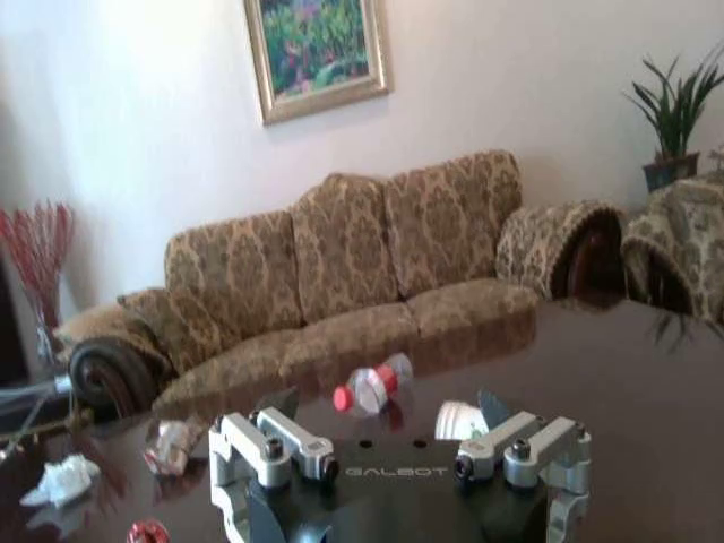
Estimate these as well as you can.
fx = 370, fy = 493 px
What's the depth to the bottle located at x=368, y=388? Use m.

Roughly 0.652 m

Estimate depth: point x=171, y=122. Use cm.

Roughly 225.5 cm

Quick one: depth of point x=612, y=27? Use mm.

Roughly 2201 mm

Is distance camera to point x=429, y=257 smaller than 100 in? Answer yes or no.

Yes

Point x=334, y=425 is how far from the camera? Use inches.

Roughly 25.6 in

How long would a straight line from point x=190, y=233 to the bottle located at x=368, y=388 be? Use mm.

Roughly 1709 mm

